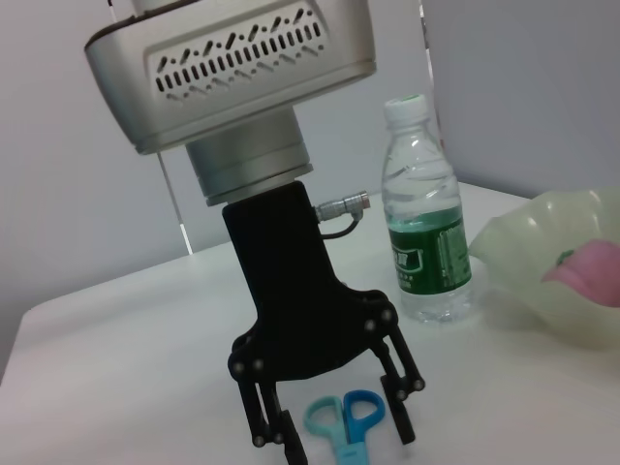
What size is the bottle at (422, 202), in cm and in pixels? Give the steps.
True size: about 17.6 cm
Edges: (405, 99), (442, 320)
Size in pixels = sqrt((442 - 405)^2 + (320 - 99)^2) = 224 px
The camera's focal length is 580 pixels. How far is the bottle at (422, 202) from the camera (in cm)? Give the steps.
Depth = focal length * true size / size in pixels = 580 * 17.6 / 224 = 45.6 cm
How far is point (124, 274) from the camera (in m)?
0.800
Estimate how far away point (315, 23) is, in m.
0.221
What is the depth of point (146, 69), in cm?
21.6
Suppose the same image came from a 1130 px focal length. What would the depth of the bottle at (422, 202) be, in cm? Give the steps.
Depth = focal length * true size / size in pixels = 1130 * 17.6 / 224 = 88.8 cm
